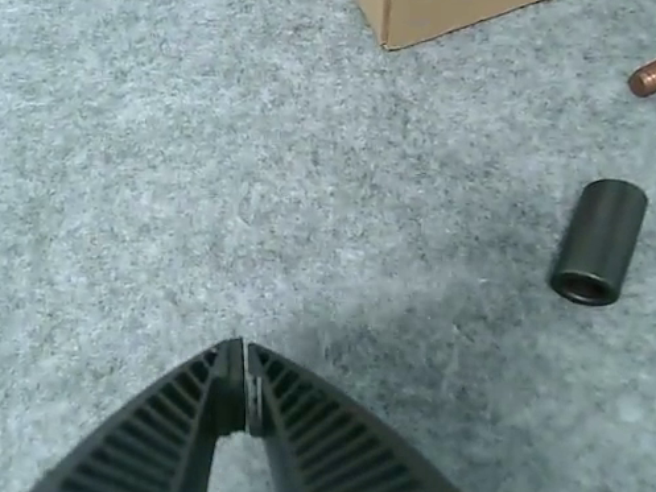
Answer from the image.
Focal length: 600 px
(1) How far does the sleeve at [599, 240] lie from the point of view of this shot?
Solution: Approximately 152 mm.
